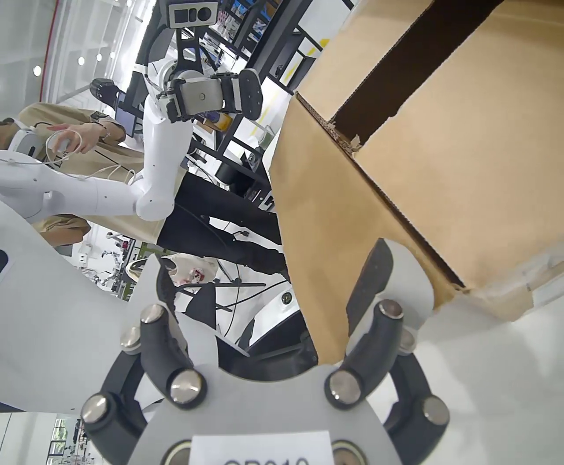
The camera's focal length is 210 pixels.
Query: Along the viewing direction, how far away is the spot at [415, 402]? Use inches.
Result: ~2.7in
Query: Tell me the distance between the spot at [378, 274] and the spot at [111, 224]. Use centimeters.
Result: ~92.3cm
